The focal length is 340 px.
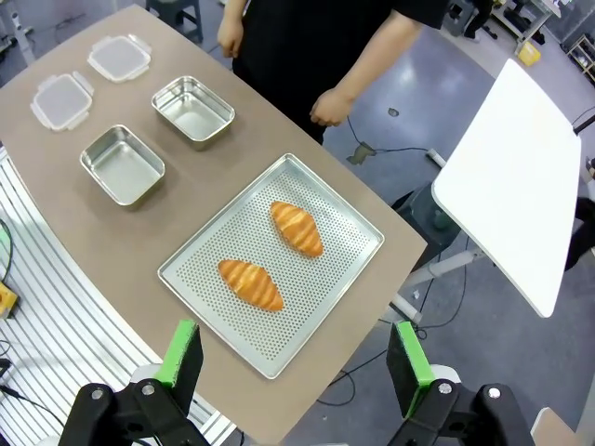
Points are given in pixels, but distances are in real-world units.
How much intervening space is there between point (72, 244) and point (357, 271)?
0.615 metres

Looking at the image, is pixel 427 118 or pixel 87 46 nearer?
pixel 87 46

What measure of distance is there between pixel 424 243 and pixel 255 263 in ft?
1.374

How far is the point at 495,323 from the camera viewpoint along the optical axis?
1.805 meters

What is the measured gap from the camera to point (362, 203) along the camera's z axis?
0.789 metres

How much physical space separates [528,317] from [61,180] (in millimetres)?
2575

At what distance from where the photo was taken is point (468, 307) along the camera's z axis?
5.876 ft

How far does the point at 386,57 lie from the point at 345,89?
0.468ft

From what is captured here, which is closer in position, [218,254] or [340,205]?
[218,254]

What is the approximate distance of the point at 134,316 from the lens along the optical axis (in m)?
0.583

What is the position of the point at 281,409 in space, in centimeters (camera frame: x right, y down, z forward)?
(-3.3, 34.8, 59.1)

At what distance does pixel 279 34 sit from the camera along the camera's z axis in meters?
0.768

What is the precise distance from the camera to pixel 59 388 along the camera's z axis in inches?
23.23

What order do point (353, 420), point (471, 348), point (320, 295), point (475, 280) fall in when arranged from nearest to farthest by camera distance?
1. point (320, 295)
2. point (353, 420)
3. point (471, 348)
4. point (475, 280)

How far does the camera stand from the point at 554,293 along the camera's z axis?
87.3 cm

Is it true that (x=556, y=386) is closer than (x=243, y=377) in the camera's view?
No

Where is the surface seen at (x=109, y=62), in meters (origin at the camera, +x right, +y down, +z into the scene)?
(-0.528, -0.468, 0.754)

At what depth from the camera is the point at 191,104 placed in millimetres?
771

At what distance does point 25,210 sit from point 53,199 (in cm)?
22.1

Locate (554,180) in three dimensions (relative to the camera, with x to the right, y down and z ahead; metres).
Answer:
(1.034, -0.199, 1.071)

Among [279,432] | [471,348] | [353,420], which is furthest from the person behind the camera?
[471,348]

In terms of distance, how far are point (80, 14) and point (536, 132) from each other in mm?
3124

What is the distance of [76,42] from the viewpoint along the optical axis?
759 mm
